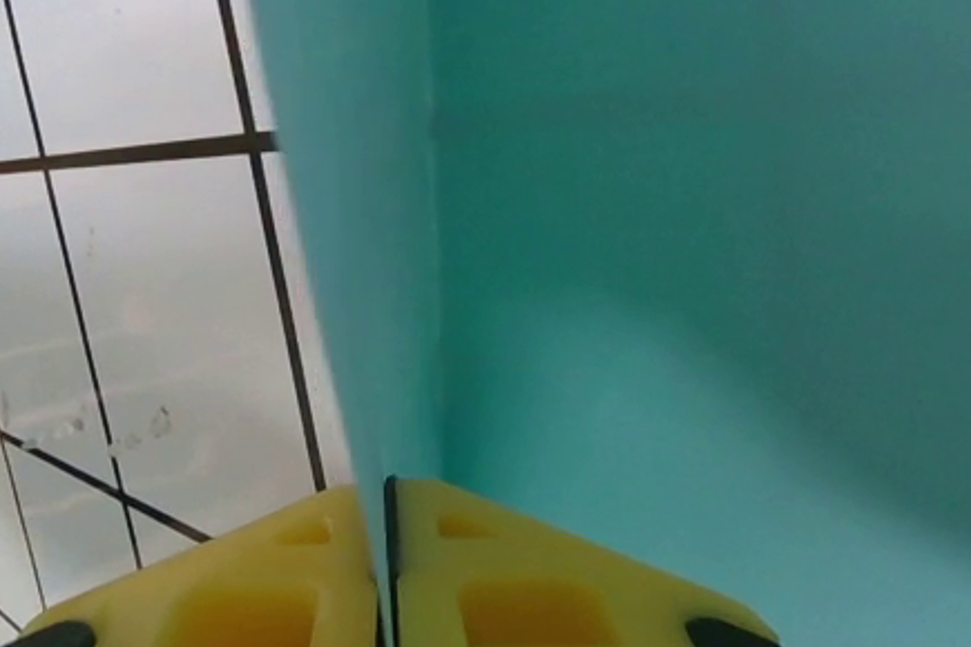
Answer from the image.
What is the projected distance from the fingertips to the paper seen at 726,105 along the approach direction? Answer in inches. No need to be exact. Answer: Around 1 inch forward.
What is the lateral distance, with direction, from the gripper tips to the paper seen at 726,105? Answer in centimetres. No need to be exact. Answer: 4 centimetres to the right.
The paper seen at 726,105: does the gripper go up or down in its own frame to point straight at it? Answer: Move the gripper up.
